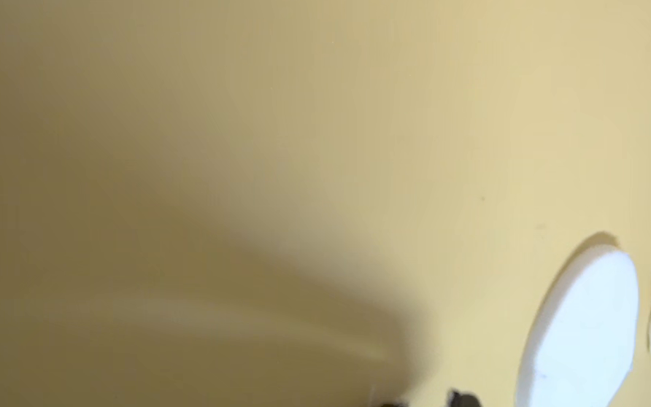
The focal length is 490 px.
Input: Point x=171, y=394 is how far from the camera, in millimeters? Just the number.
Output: 71
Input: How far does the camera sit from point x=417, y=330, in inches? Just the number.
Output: 3.8
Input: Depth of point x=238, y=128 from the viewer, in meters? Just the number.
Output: 0.065
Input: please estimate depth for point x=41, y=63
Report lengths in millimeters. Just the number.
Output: 52
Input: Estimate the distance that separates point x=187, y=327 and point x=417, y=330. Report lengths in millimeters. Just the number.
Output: 45
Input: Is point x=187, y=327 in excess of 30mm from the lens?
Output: Yes
